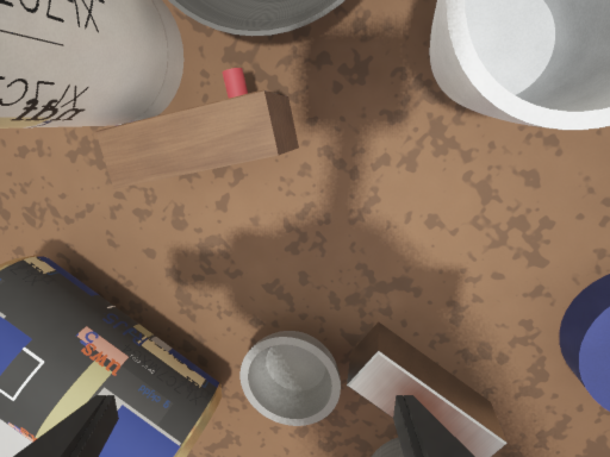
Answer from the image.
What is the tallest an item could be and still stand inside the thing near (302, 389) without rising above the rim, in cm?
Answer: around 1.5cm
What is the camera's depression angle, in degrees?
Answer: around 72°
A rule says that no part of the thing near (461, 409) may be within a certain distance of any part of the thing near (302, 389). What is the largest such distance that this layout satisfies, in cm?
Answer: around 0.4cm
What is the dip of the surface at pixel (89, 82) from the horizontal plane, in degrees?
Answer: around 90°
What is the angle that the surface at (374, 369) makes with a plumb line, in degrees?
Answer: around 89°
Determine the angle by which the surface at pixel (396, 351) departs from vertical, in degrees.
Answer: around 0°
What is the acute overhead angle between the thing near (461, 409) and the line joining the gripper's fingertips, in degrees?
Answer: around 34°
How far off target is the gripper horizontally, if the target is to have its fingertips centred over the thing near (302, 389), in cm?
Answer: around 5.5cm
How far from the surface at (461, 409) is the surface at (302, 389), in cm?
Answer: around 8.0cm
